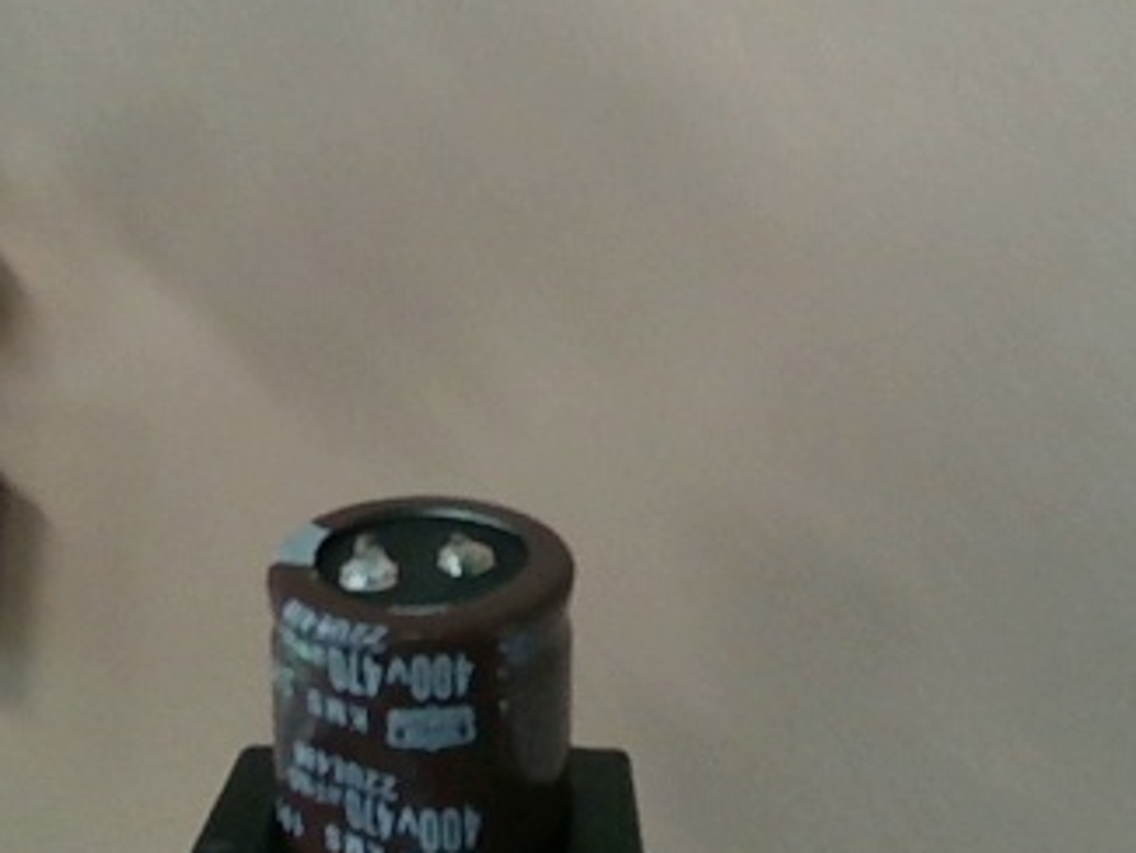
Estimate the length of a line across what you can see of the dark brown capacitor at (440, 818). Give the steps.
Actual size ≈ 2.9 cm
Endpoints: (277, 818), (564, 818)
Apparent size = 564 − 277 = 287 px
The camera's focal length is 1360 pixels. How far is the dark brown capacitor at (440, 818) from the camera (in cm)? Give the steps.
Distance = focal length × actual size ÷ apparent size = 1360 × 2.9 ÷ 287 = 13.7 cm
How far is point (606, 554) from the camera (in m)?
0.24
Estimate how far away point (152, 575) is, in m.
0.27
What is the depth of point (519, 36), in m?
0.22
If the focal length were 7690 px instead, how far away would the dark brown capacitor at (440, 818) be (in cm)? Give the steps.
Distance = focal length × actual size ÷ apparent size = 7690 × 2.9 ÷ 287 = 77.7 cm
